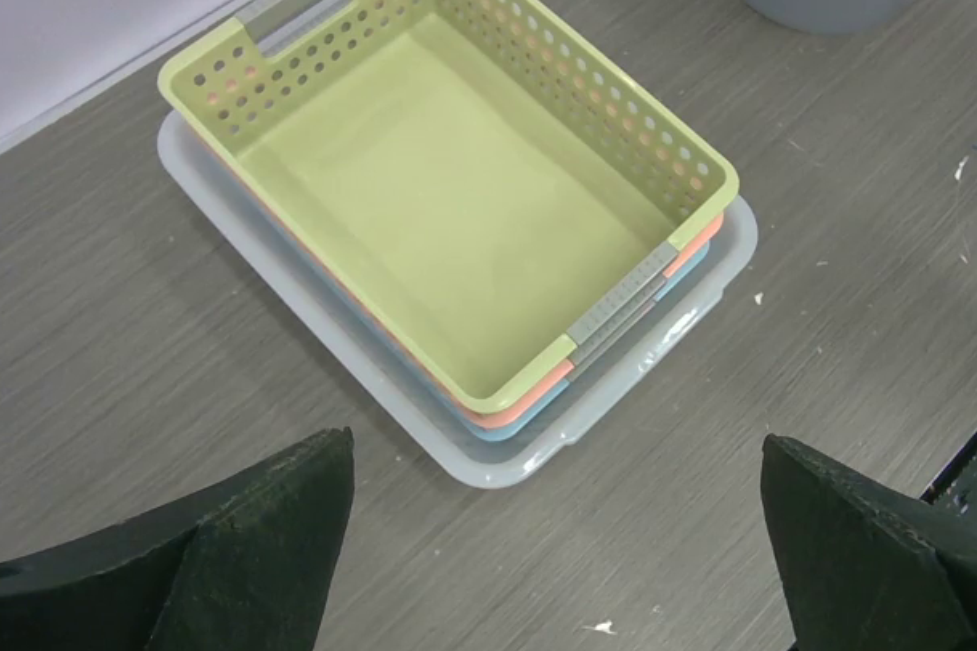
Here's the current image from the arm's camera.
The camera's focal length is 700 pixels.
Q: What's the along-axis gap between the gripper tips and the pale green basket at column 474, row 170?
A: 33.2cm
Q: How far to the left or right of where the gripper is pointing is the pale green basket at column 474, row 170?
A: left by 6.2cm
